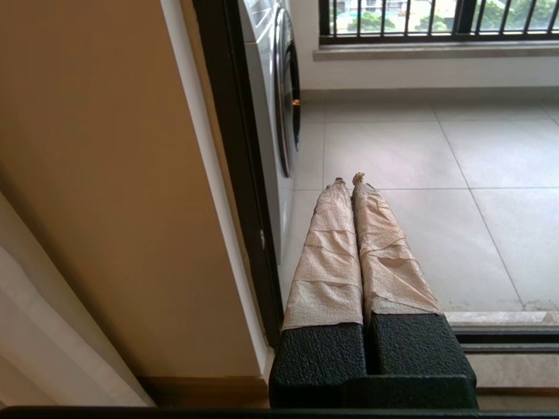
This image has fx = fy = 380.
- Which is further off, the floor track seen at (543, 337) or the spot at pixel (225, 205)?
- The more distant is the floor track seen at (543, 337).
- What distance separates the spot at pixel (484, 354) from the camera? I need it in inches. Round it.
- Roughly 38 in.
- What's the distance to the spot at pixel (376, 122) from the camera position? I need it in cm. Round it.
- I'd estimate 211 cm.
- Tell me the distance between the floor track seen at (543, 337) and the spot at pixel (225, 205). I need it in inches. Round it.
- The distance is about 36 in.
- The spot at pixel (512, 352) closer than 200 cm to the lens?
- yes
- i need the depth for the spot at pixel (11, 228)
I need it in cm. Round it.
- Somewhere near 69 cm.
